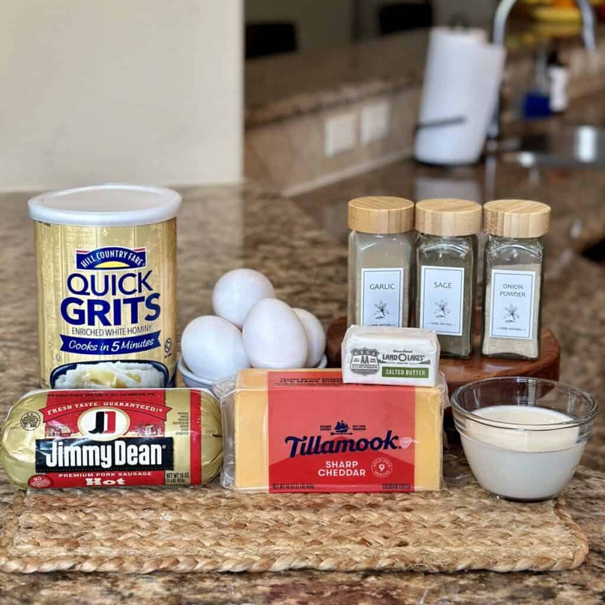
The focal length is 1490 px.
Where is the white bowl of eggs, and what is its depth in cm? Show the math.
Location: (249, 332)
Edge pixels: (181, 344), (319, 322)
Apparent span = sqrt((319 - 181)^2 + (344 - 322)^2) = 140 px
Real span ≈ 9.7 cm
Depth = focal length * real span / apparent span = 1490 * 9.7 / 140 = 103.2 cm
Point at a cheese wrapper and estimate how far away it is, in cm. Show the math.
Location: (328, 434)
Edge pixels: (223, 427), (441, 439)
Apparent span = sqrt((441 - 223)^2 + (439 - 427)^2) = 218 px
Real span ≈ 14.1 cm
Depth = focal length * real span / apparent span = 1490 * 14.1 / 218 = 96.4 cm
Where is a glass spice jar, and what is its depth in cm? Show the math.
Location: (448, 272)
Edge pixels: (445, 200), (450, 356)
Apparent span = sqrt((450 - 445)^2 + (356 - 200)^2) = 156 px
Real span ≈ 11.1 cm
Depth = focal length * real span / apparent span = 1490 * 11.1 / 156 = 106.0 cm
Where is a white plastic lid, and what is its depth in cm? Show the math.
Location: (106, 206)
Edge pixels: (30, 207), (180, 204)
Apparent span = sqrt((180 - 30)^2 + (207 - 204)^2) = 150 px
Real span ≈ 10.2 cm
Depth = focal length * real span / apparent span = 1490 * 10.2 / 150 = 101.3 cm
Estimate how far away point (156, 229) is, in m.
1.00
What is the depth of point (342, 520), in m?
0.94
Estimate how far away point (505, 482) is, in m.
0.96
